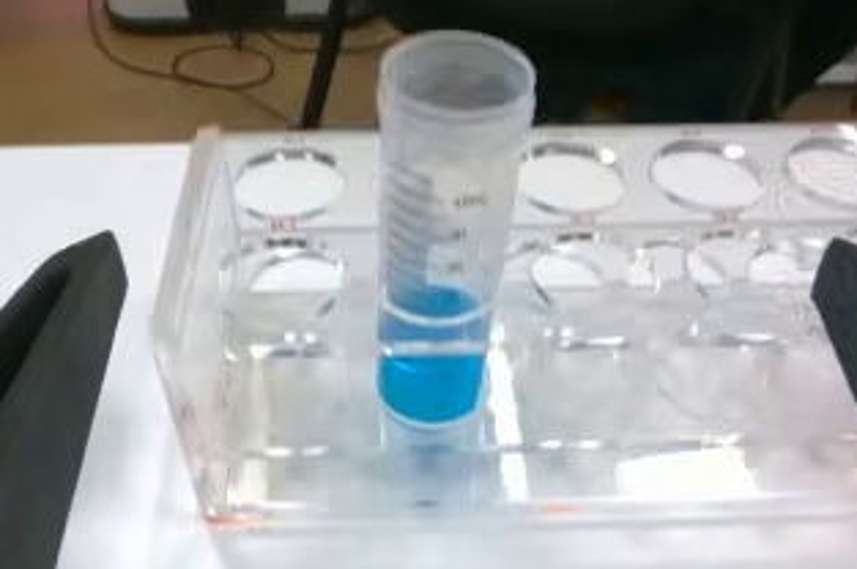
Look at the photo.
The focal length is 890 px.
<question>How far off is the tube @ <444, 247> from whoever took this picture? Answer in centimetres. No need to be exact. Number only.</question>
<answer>18</answer>
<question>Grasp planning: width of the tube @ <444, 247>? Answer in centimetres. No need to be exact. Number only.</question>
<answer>3</answer>
